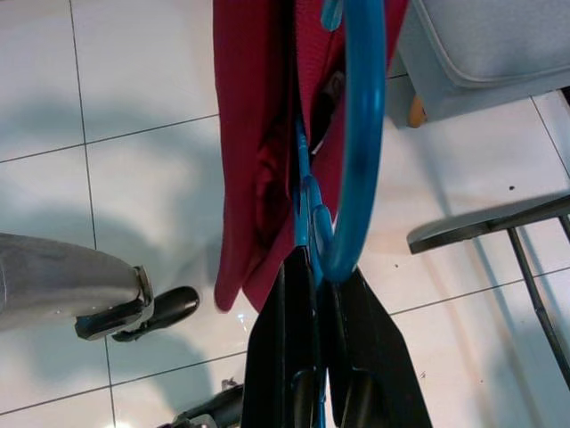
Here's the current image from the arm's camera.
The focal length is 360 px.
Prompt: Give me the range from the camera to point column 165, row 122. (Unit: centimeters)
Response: roughly 92.0 cm

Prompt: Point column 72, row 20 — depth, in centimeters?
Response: roughly 100.7 cm

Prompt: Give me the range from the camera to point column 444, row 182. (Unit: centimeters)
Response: roughly 87.1 cm

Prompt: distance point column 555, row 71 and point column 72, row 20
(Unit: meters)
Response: roughly 1.162 m

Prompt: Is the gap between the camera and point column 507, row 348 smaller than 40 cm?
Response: no

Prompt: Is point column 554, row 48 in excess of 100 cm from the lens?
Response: no

